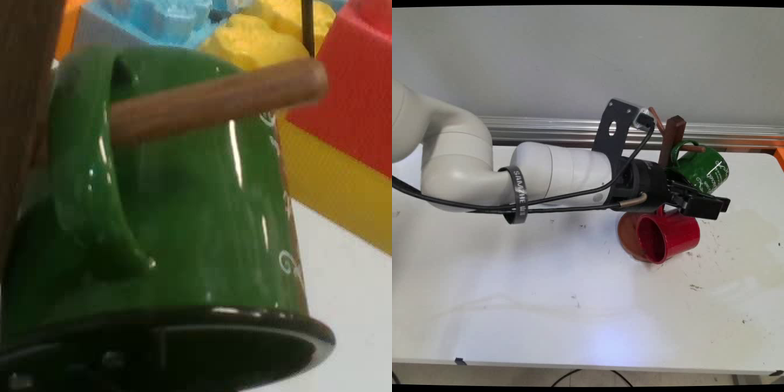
Prompt: Which has the larger distance to the camera, the surface at 330,363 or the surface at 88,66?
Response: the surface at 330,363

Prompt: Is the green mug at 187,232 more distant from the camera than 0.3 metres?
Response: no

Prompt: what depth is the surface at 340,247 at
Response: 0.582 metres

Prompt: What distance separates the surface at 382,331 from the surface at 21,86?
Response: 0.454 metres

Prompt: Depth to the surface at 172,322, please.
Response: 0.152 metres

Prompt: Report the depth value at the surface at 143,288.
Response: 0.153 metres

Prompt: Please compare the surface at 382,331 and the surface at 21,86 and say which is nearer to the camera.
Response: the surface at 21,86

